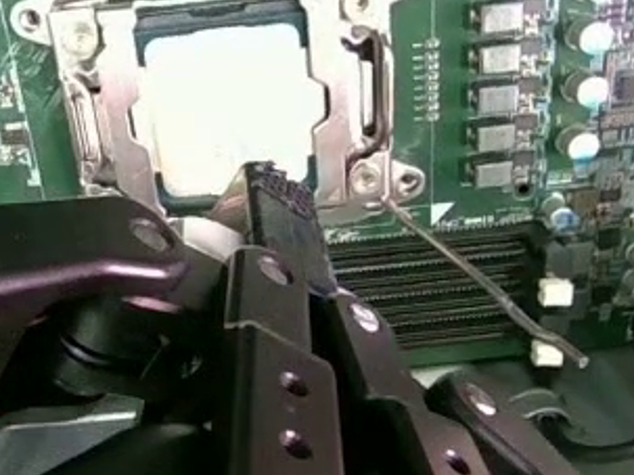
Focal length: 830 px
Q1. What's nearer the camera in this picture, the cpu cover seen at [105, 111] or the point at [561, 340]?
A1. the cpu cover seen at [105, 111]

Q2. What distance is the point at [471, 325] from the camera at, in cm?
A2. about 25.7 cm

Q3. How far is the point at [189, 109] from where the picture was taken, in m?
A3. about 0.210 m

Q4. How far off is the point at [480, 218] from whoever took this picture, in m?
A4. about 0.243 m

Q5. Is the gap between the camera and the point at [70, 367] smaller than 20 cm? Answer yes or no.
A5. yes

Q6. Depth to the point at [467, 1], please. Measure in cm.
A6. about 21.5 cm

